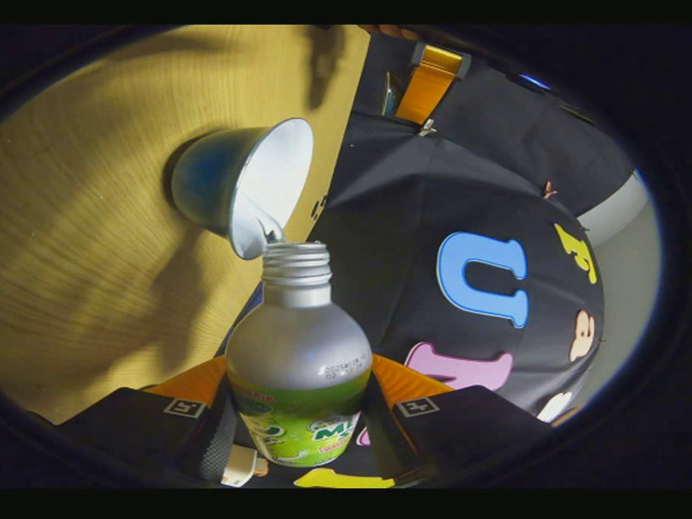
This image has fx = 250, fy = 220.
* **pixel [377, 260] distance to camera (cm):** 61
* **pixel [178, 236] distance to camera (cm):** 14
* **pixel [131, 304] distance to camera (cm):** 11
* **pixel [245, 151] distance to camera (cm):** 9
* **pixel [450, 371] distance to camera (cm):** 44
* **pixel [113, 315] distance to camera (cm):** 9
